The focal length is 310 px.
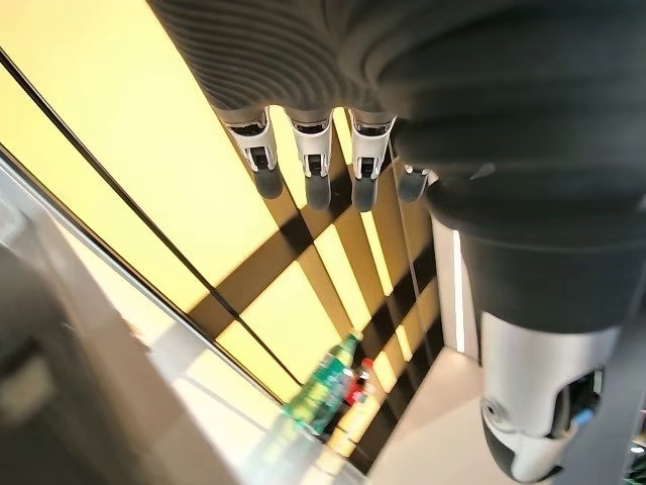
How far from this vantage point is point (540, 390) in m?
0.10

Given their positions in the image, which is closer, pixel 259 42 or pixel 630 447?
pixel 259 42

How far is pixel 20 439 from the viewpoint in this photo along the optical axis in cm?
12.9

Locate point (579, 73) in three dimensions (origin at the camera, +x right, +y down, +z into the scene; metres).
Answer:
(0.036, -0.027, 0.046)

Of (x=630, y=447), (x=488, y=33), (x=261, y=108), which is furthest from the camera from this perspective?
(x=630, y=447)

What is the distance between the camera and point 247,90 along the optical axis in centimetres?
8.1

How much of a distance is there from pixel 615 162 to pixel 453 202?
0.086 ft

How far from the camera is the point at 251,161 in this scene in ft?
0.46

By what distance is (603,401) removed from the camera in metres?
0.16

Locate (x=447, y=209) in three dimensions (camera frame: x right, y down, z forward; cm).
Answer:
(2.6, -1.1, 7.0)

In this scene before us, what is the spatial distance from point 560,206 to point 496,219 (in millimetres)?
11

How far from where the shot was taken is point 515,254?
0.07 m

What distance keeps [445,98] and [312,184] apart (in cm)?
11.8

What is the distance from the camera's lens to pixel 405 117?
63 millimetres

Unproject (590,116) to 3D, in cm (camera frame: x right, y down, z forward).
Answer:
(4.0, -2.2, 4.9)

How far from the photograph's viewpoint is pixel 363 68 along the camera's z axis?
0.06 m

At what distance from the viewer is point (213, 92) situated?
3.29 inches

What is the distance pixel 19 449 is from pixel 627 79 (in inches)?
8.33

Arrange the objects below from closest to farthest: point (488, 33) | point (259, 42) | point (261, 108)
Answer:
point (488, 33), point (259, 42), point (261, 108)

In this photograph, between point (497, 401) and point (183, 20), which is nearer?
point (183, 20)

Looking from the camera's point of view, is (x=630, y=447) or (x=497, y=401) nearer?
(x=497, y=401)

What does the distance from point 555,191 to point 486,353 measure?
59 millimetres
